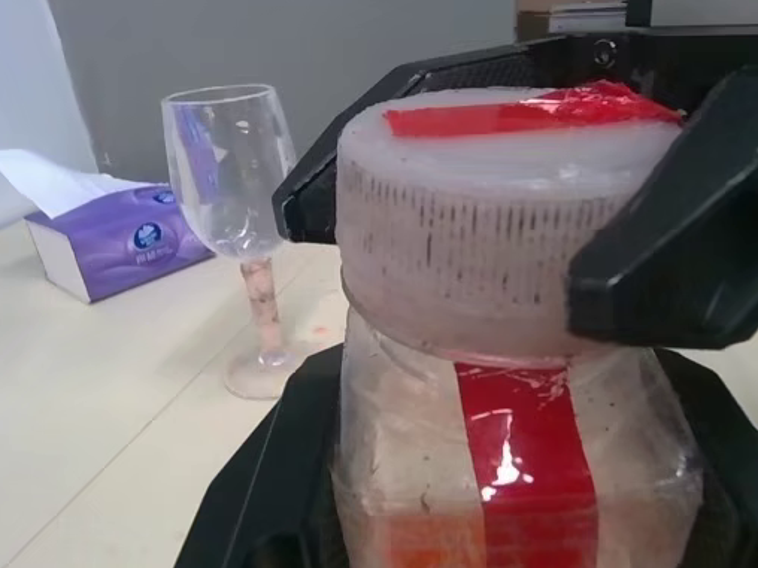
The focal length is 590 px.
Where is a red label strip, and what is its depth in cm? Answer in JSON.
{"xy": [539, 503], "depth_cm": 5.7}
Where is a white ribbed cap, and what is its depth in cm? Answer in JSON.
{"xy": [460, 230], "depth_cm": 5.5}
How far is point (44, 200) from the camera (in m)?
0.463
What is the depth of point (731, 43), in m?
0.094
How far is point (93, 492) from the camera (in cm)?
29.0
